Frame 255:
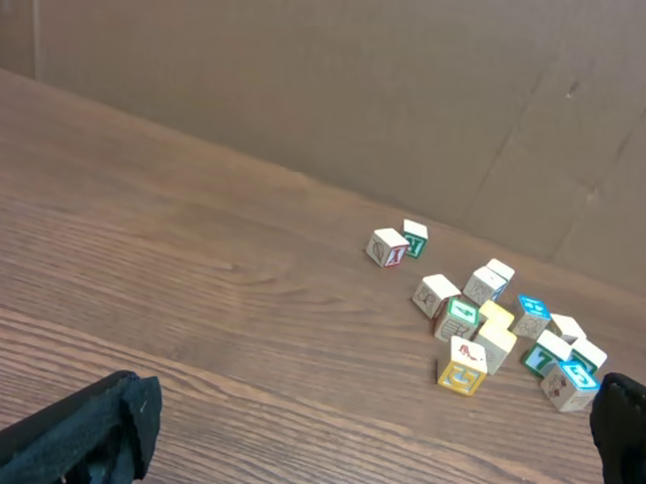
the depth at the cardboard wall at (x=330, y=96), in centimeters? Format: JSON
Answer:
{"estimate_cm": 58.1}
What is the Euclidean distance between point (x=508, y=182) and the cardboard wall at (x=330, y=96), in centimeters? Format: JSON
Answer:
{"estimate_cm": 26.9}
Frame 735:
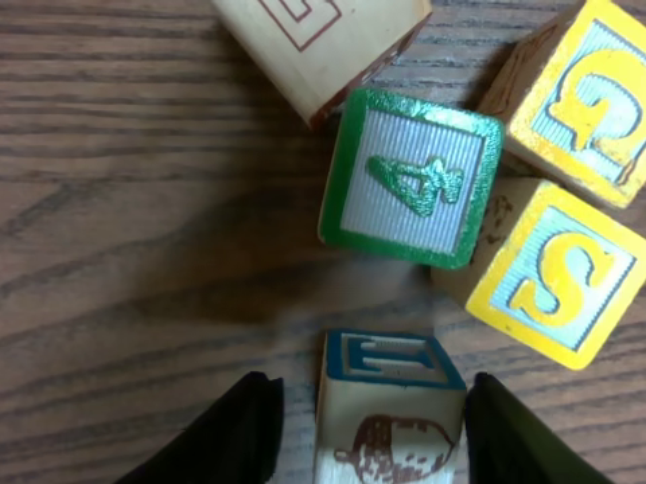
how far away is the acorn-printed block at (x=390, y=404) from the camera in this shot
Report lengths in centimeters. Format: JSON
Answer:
{"estimate_cm": 8.8}
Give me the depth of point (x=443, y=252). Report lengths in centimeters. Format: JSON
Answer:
{"estimate_cm": 8.2}
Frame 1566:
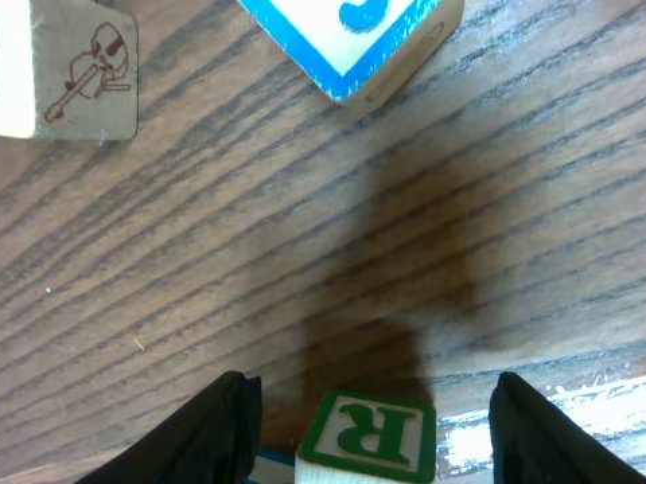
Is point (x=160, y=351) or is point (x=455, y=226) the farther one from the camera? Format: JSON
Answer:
{"estimate": "point (x=160, y=351)"}
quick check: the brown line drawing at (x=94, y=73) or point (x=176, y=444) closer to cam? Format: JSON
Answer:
{"estimate": "point (x=176, y=444)"}
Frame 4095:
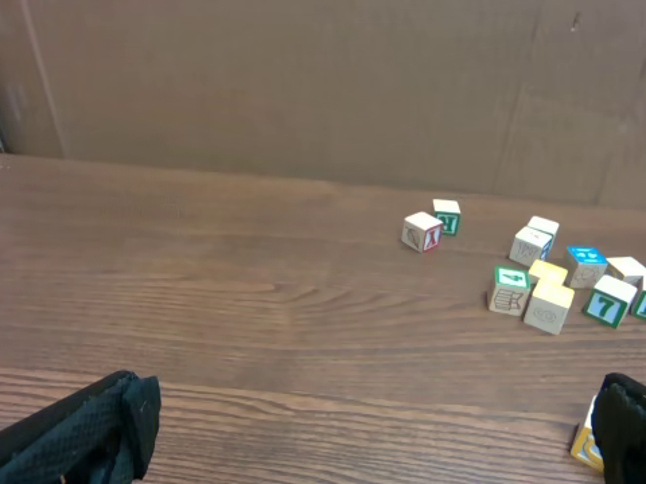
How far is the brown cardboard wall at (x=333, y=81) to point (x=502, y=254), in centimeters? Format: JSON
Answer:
{"estimate_cm": 30.4}
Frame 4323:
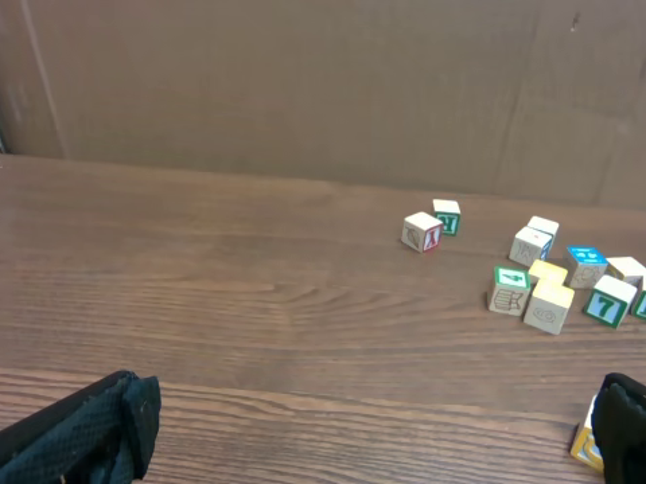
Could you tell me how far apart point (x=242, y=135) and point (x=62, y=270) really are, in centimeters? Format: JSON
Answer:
{"estimate_cm": 29.8}
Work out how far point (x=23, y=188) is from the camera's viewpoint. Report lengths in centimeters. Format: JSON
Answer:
{"estimate_cm": 56.7}
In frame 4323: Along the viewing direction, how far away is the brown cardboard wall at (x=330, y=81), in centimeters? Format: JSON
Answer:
{"estimate_cm": 56.5}
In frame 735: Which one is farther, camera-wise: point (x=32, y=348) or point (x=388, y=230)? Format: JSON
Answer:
{"estimate": "point (x=32, y=348)"}
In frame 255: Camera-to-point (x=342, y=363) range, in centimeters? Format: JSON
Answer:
{"estimate_cm": 33.8}
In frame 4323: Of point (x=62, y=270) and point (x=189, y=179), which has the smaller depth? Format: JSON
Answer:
{"estimate": "point (x=62, y=270)"}
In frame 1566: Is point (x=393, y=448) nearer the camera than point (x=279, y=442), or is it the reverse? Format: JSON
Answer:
{"estimate": "point (x=393, y=448)"}
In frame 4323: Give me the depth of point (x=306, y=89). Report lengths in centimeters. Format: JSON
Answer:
{"estimate_cm": 57.6}
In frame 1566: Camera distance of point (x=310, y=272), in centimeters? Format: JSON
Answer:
{"estimate_cm": 11.5}
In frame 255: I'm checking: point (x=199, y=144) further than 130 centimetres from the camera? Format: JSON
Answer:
{"estimate": false}
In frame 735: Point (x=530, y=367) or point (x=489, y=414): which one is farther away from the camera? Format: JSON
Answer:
{"estimate": "point (x=530, y=367)"}
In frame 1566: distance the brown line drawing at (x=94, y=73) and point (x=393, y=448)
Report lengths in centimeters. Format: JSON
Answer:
{"estimate_cm": 10.8}
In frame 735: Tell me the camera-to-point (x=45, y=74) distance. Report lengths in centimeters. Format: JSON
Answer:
{"estimate_cm": 10.9}
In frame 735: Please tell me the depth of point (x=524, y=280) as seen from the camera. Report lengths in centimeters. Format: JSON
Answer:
{"estimate_cm": 8.3}
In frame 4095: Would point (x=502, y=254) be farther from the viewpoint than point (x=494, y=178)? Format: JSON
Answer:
{"estimate": false}
